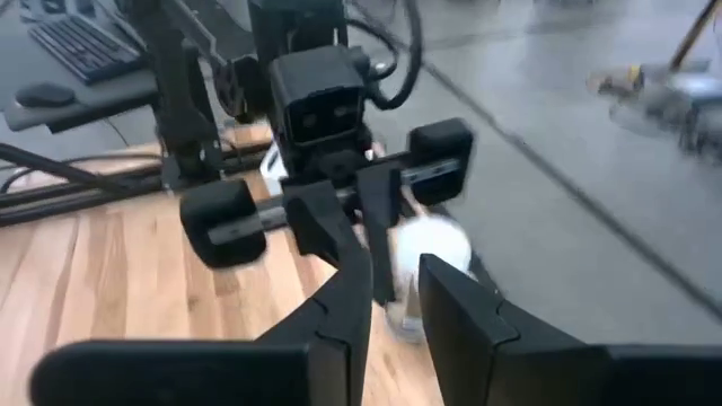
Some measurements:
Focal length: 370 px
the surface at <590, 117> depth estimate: 266.1 centimetres
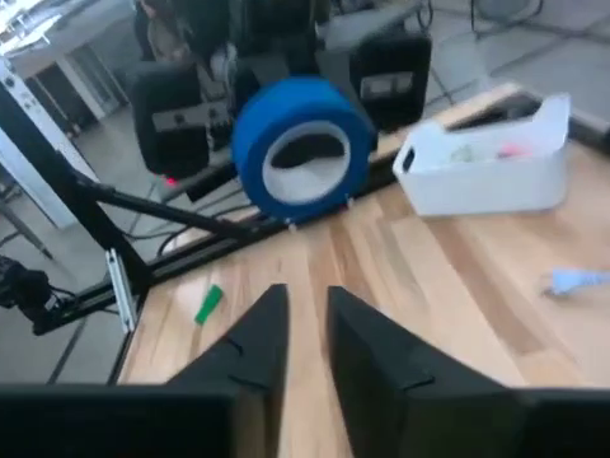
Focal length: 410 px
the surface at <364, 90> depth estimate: 27.3 centimetres
